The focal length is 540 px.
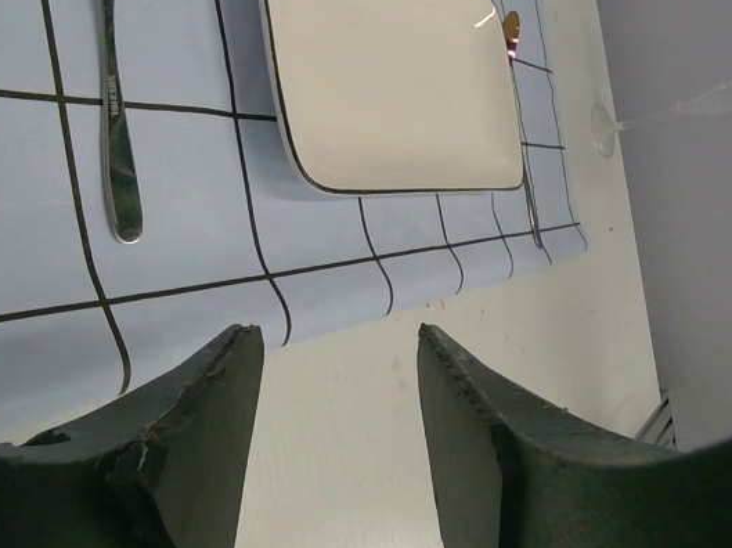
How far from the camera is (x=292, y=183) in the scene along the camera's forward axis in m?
0.287

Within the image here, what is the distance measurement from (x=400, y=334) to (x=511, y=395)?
25.1 cm

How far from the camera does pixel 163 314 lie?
217 millimetres

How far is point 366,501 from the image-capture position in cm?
30.7

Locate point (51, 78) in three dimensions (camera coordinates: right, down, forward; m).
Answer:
(-0.121, -0.075, 0.200)

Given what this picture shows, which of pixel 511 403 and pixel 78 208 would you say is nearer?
pixel 511 403

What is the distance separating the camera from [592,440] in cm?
7.4

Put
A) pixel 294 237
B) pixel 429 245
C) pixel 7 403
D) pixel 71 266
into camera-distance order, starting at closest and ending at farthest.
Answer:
pixel 7 403 < pixel 71 266 < pixel 294 237 < pixel 429 245

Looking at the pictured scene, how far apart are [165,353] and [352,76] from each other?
19.4 cm

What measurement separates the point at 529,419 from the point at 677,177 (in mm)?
790

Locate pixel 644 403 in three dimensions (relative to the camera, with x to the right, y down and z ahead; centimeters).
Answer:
(35.2, 16.4, 70.3)

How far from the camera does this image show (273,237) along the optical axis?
0.273 metres

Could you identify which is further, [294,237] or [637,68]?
[637,68]

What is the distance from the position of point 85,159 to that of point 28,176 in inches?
0.89

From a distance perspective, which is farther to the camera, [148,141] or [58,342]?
[148,141]

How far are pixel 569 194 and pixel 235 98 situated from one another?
0.424 meters

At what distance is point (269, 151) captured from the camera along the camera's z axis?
27.7cm

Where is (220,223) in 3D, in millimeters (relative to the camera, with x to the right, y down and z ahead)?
(-68, -24, 250)

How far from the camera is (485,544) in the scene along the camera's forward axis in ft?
0.263

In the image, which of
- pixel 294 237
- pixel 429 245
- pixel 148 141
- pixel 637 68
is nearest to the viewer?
pixel 148 141

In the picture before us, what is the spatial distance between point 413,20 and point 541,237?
0.242 m

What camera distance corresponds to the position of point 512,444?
7.1cm

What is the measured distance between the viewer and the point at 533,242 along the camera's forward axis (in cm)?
50.0
